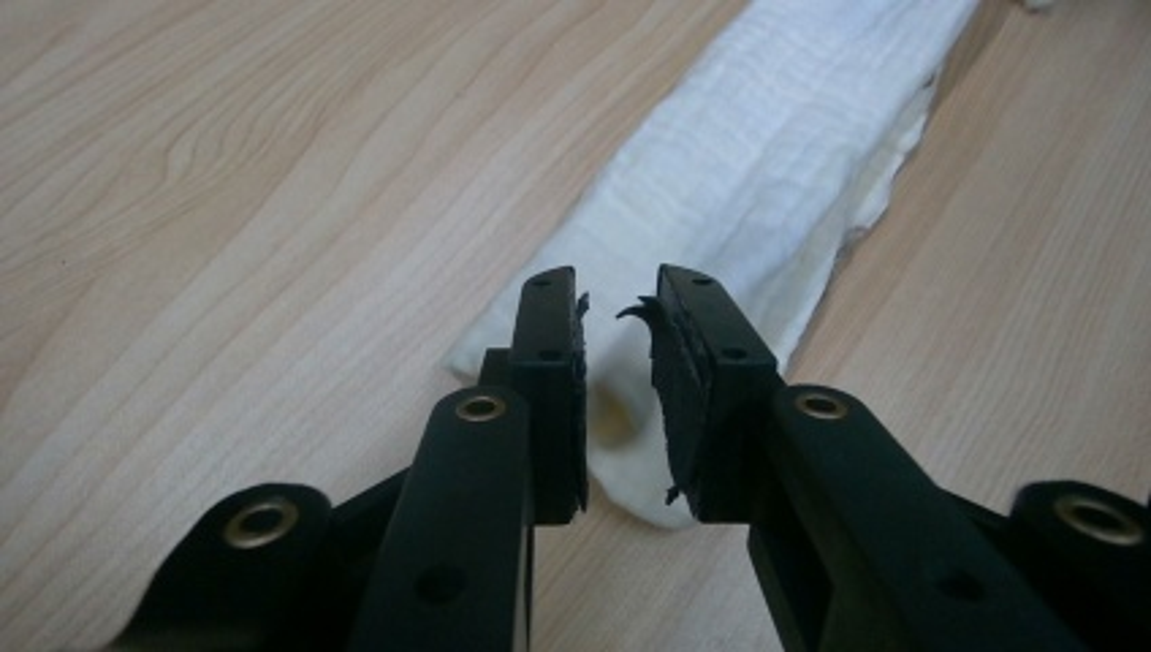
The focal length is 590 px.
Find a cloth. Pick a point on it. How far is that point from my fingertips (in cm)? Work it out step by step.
Where the fingertips would meet: pixel (629, 359), depth ≈ 11.2 cm
Cloth: pixel (745, 183), depth ≈ 17.7 cm
Ahead = object depth - fingertip depth = 17.7 - 11.2 = 6.5 cm
Right of the fingertips ≈ 4.1 cm
Down from the fingertips ≈ -4.9 cm
Total distance = √(ahead² + right² + down²) = √(6.5² + 4.1² + (-4.9)²) = 9.1 cm
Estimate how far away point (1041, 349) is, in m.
0.173
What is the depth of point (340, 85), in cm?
20.0
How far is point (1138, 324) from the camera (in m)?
0.179
